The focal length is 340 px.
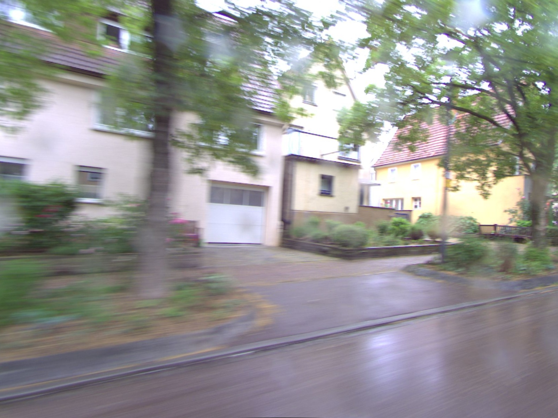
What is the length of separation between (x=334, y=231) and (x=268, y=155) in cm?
436

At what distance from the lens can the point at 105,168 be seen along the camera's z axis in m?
10.9

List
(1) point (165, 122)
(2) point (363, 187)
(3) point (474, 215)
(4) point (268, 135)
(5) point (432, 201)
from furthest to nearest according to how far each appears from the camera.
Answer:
(5) point (432, 201) > (3) point (474, 215) > (2) point (363, 187) > (4) point (268, 135) > (1) point (165, 122)

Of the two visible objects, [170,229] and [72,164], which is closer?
[170,229]

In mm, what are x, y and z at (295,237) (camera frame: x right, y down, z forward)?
(652, 1086, 13521)

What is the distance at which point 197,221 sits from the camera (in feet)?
40.6

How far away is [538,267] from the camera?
326 inches

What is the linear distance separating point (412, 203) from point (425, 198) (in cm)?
160

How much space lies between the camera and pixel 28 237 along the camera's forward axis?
7.55 meters

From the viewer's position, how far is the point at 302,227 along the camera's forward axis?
43.0 ft

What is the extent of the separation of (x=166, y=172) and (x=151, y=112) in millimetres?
823

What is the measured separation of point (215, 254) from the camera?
32.3 feet

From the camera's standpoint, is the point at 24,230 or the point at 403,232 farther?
the point at 403,232

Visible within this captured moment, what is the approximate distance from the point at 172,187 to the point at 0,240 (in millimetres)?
6004

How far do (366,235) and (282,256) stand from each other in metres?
3.13

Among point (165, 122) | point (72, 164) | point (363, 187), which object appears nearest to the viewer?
point (165, 122)

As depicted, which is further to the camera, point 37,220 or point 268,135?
point 268,135

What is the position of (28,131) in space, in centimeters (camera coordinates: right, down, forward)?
(-717, -213, 994)

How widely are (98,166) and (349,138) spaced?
8.36 meters

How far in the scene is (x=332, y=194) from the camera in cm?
1519

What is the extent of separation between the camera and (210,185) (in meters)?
12.9

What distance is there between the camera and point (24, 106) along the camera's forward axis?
827cm

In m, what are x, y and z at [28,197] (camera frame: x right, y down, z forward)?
(-5.36, -0.24, 7.43)
